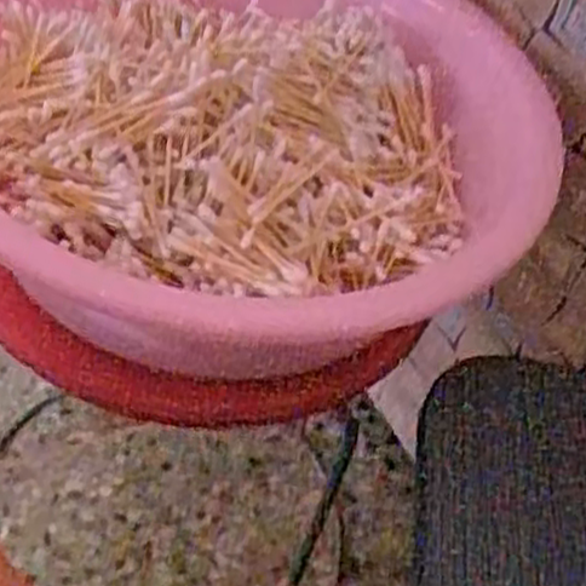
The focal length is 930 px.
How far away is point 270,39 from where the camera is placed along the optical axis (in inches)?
21.20

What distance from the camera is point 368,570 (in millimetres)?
901

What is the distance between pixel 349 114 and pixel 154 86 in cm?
11.7

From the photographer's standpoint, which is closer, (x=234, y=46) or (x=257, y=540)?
(x=234, y=46)

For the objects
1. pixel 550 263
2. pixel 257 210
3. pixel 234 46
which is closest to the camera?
pixel 257 210

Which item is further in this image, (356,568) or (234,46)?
(356,568)

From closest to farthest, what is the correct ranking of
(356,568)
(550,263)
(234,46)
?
(234,46)
(550,263)
(356,568)

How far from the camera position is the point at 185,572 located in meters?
0.877

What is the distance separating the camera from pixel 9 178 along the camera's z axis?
1.497 feet

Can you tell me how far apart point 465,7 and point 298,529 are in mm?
535

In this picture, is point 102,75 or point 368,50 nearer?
point 102,75

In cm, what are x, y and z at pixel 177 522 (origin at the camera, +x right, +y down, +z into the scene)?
(-11.3, 22.3, 90.2)

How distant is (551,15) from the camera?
1.745 feet

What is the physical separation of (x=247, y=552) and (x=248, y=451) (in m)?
0.108

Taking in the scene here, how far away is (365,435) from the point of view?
978 millimetres

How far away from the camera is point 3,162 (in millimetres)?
455

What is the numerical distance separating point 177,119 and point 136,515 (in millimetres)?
547

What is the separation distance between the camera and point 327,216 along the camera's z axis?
48.3 cm

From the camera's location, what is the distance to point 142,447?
0.937 meters

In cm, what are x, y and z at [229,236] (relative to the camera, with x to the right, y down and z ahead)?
(-3.1, -2.7, 44.9)

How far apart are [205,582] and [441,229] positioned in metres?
0.512

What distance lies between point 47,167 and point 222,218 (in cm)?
9.0

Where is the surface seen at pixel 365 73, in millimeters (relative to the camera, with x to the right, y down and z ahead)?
(41, -126, 534)
